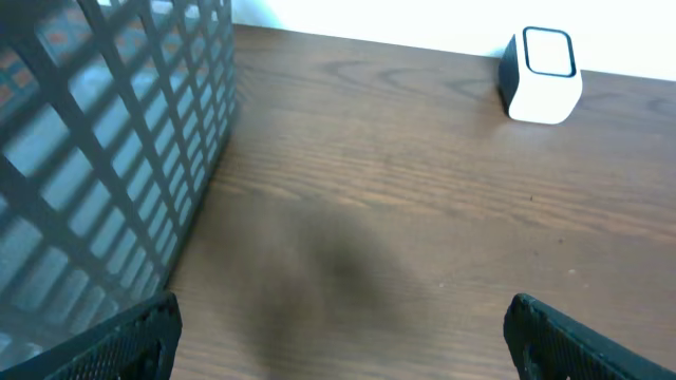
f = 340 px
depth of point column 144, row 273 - 238 millimetres.
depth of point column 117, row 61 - 163 millimetres.
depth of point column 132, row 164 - 194 millimetres.
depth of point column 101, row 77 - 154 millimetres.
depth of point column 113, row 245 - 191 millimetres.
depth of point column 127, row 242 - 205 millimetres.
